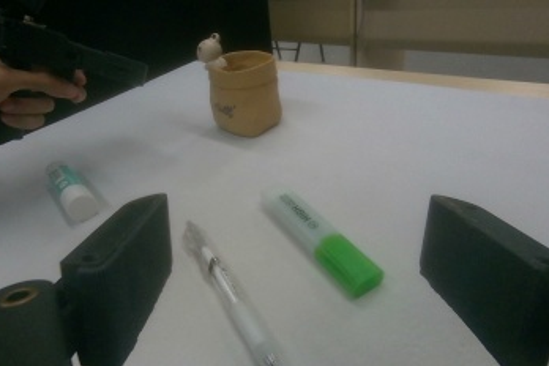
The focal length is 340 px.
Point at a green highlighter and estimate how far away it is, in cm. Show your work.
Position in the image: (339, 256)
Edge pixels: (308, 250), (331, 227)
Span in the image = √((331 - 308)² + (250 - 227)²) = 33 px
Real span ≈ 2.2 cm
Distance from the camera = focal length · real span / span in the image = 340 · 2.2 / 33 = 22.7 cm
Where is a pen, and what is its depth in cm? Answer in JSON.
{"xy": [259, 341], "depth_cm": 18.7}
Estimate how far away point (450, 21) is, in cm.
142.5
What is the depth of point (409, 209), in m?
0.259
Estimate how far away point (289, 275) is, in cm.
22.5
